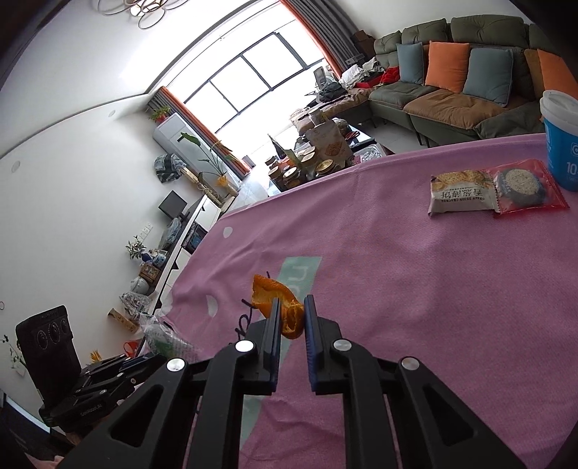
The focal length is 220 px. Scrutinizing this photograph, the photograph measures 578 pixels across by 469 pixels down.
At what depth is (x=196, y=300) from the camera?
0.29 meters

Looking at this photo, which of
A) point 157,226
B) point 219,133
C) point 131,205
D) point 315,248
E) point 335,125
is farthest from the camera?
point 219,133

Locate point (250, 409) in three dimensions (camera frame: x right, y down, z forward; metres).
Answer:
(-0.032, 0.126, 0.141)

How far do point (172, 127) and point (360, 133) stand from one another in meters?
2.94

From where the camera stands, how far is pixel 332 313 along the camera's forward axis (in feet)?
0.52

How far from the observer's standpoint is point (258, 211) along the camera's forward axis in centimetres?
34.6

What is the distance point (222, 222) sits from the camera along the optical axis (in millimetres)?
424

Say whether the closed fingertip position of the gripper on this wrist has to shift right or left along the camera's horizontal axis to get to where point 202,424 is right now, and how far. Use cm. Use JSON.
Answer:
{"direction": "left", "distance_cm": 2.5}

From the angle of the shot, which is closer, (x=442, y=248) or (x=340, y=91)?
(x=442, y=248)

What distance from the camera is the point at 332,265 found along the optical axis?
18.7 cm

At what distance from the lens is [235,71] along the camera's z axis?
3.42m

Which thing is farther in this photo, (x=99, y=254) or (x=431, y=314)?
(x=99, y=254)

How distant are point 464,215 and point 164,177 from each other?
328.3cm

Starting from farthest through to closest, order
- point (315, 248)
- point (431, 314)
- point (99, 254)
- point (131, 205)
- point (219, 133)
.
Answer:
point (219, 133)
point (131, 205)
point (99, 254)
point (315, 248)
point (431, 314)

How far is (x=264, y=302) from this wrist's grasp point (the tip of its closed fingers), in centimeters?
2.5

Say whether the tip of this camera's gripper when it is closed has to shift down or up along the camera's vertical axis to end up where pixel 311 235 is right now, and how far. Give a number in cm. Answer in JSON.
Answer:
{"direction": "up", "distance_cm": 5.2}

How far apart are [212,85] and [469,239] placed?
204.28 inches

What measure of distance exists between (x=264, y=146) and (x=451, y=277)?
4567mm

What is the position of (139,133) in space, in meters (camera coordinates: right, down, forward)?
(-2.329, -1.790, 2.476)

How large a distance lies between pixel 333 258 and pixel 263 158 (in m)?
3.96

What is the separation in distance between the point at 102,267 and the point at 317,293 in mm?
2142

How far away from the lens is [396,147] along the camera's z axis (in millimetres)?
1490

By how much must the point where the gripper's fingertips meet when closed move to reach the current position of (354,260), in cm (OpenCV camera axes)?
(5.0, -2.8, 4.7)

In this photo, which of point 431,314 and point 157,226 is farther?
point 157,226

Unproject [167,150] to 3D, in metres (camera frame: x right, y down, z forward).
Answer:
(-1.918, -1.553, 2.820)

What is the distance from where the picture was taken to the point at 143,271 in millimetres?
1727

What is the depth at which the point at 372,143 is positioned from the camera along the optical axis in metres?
0.93
